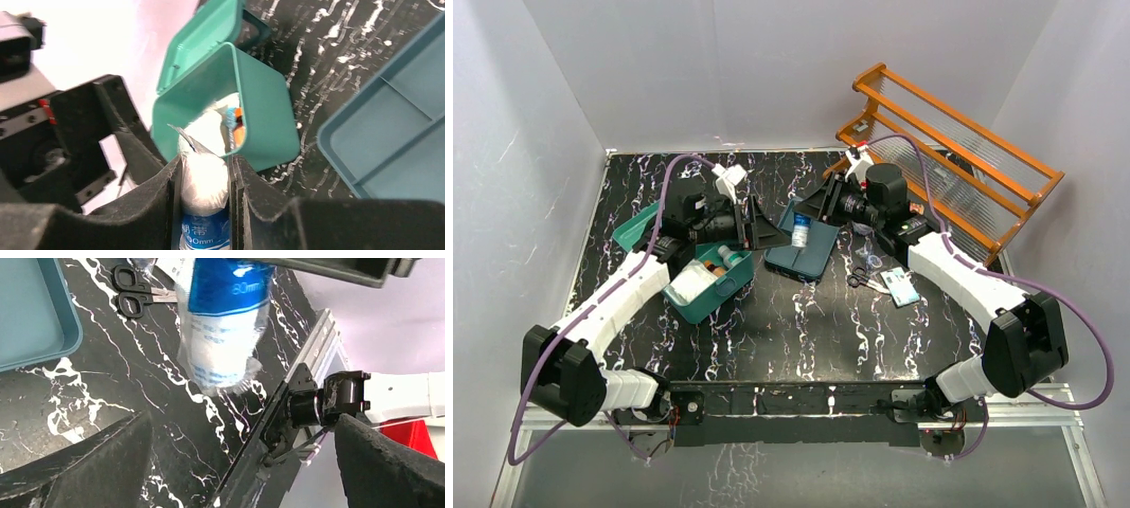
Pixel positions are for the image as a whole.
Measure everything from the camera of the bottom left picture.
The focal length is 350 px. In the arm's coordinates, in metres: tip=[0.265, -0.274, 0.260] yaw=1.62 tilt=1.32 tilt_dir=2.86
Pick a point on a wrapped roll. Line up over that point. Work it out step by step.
Wrapped roll: pixel (221, 309)
Spot straight below the gripper: (19, 446)
Offset right in the image: about -0.017 m (measured in the arm's xy plane; from this camera angle, the point appears right of the landing spot)
Offset up in the image: about 0.043 m
Image right, in the arm's axes = (cos(yaw), sin(yaw)) = (cos(1.62), sin(1.62)) = (-0.049, 0.999)
Image up, in the arm's axes = (-sin(yaw), cos(yaw)) = (-0.999, -0.049)
Move = offset right * image right + offset up * image up = -0.017 * (-0.049, 0.999) + 0.043 * (-0.999, -0.049) = (-0.042, -0.019) m
New position = tip + move = (0.265, -0.274) + (-0.042, -0.019) = (0.223, -0.293) m
Length of the move = sqrt((-0.042)^2 + (-0.019)^2) = 0.046 m
Lined up before the move (within 0.02 m)? 0.046 >= 0.02, so no
